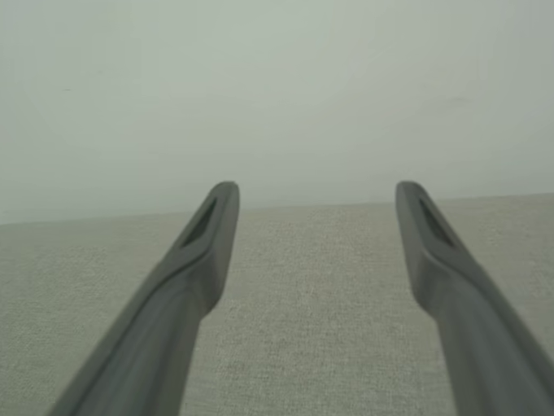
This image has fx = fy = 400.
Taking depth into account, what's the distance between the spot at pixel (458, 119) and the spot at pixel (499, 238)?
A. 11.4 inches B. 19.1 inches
A
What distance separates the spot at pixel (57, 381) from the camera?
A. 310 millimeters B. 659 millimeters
A
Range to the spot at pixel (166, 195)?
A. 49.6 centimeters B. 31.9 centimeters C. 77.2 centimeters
C
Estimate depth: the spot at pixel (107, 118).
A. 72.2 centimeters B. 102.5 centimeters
A
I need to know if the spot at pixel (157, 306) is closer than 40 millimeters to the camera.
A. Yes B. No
B
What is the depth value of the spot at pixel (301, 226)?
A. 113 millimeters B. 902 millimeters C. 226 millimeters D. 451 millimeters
D
